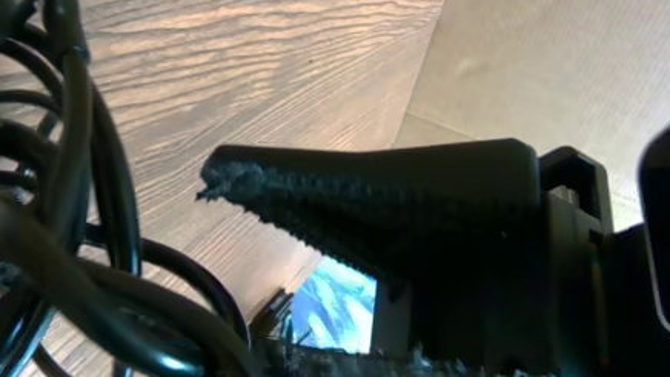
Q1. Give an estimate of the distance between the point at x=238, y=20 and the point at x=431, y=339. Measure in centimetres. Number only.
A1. 22.4

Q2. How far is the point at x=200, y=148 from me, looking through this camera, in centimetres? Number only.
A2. 31.4

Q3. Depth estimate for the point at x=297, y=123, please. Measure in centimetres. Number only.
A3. 44.9

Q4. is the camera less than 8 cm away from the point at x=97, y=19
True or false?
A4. false

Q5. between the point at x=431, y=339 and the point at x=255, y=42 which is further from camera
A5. point at x=255, y=42

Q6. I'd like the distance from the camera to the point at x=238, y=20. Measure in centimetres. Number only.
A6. 29.7

